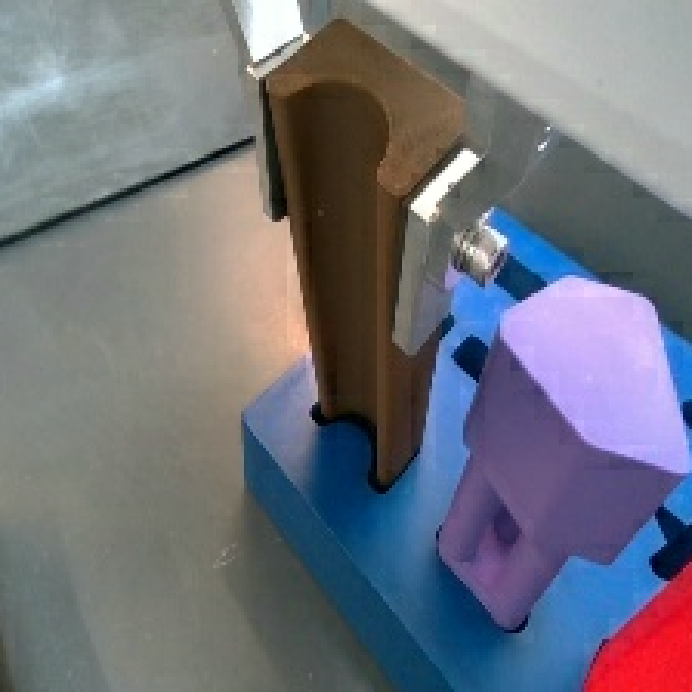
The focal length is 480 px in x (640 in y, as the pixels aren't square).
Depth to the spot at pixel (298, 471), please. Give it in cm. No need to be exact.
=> 23 cm
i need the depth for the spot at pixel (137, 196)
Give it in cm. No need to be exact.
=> 41 cm
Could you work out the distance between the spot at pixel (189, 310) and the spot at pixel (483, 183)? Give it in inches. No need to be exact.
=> 11 in
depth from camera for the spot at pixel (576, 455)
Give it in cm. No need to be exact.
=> 13 cm
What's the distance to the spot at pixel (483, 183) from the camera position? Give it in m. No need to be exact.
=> 0.11 m
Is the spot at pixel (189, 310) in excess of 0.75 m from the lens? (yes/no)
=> no
